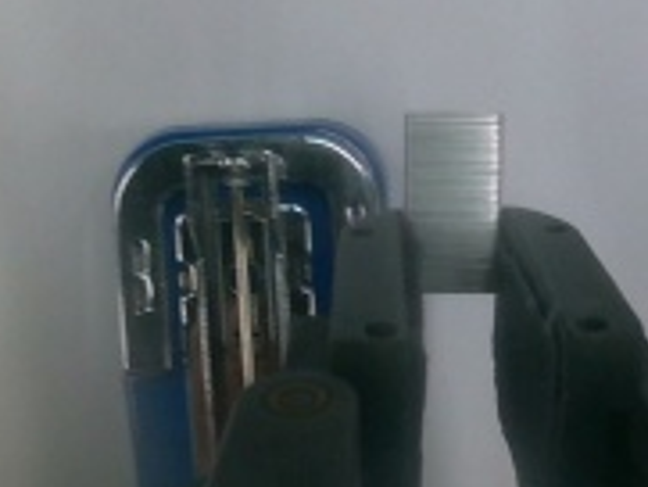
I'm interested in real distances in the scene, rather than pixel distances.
Prompt: Please estimate how far the spot at [98, 277] lies from the spot at [288, 12]. Answer in a sentence.
Response: The spot at [98, 277] and the spot at [288, 12] are 71 mm apart.

Prompt: What's the range from the camera to the spot at [621, 213]? Answer in a sentence.
Response: Looking through the camera, the spot at [621, 213] is about 170 mm away.

Prompt: How far is the spot at [621, 213] to the spot at [424, 80]? Answer in a sentence.
Response: In the real scene, the spot at [621, 213] and the spot at [424, 80] are separated by 53 mm, point to point.

Prompt: Pick the nearer of the spot at [424, 80] and the spot at [259, 445]. Answer in a sentence.
Response: In the depth comparison of the spot at [424, 80] and the spot at [259, 445], the closer one is the spot at [259, 445].

Prompt: Which sits in front relative to the camera, the spot at [553, 481] or the spot at [98, 277]? Answer in a sentence.
Response: Checking the spot at [553, 481] against the spot at [98, 277], the one with less depth is the spot at [553, 481].

Prompt: Straight-line distance, the spot at [259, 445] to the spot at [538, 145]? Answer in a sentence.
Response: distance from the spot at [259, 445] to the spot at [538, 145] is roughly 124 mm

